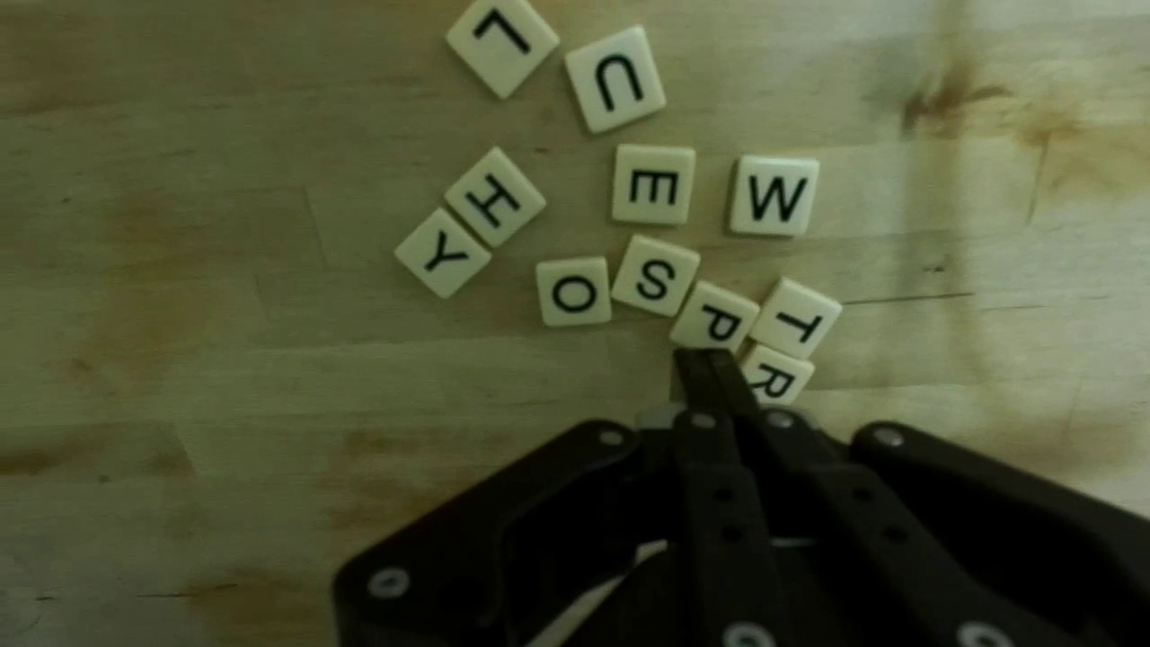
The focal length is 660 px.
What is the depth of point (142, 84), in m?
0.159
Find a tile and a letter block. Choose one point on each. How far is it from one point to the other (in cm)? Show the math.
Tile: at (445, 257), depth ≈ 17.2 cm
Letter block: at (712, 326), depth ≈ 17.8 cm
Offset in the image plane ≈ 7.3 cm
Depth offset = 17.8 − 17.2 = 0.6 cm
Total distance = √(offset in the image plane² + depth offset²) = √(7.3² + 0.6²) = 7.3 cm
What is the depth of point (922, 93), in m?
0.152
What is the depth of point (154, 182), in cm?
17.1
